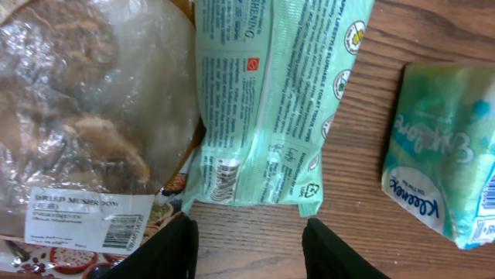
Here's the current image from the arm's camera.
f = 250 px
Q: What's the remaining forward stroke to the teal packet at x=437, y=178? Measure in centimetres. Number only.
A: 2.2
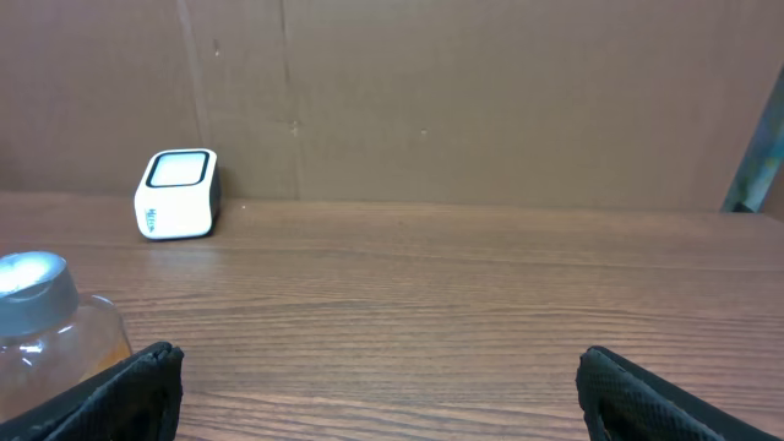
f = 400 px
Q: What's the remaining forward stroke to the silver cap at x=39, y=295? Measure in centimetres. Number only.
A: 6.4
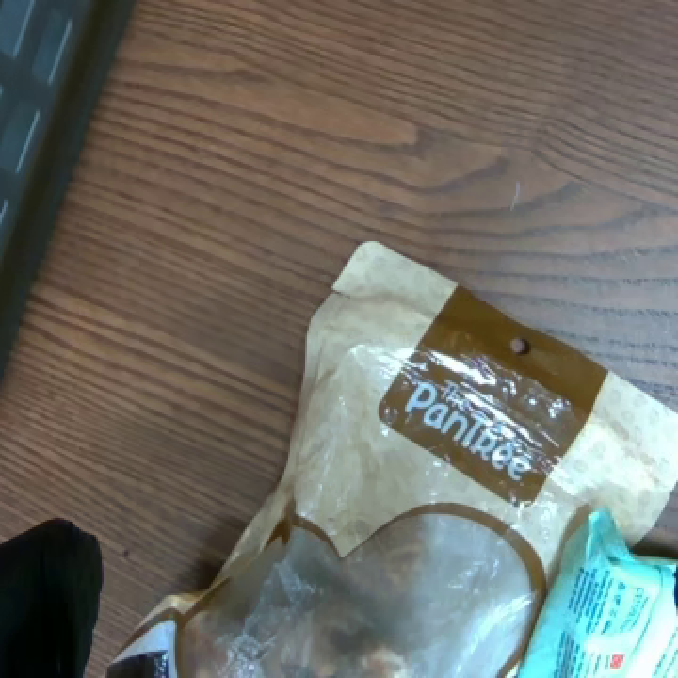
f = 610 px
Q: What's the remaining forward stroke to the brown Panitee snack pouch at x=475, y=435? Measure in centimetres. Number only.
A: 12.2
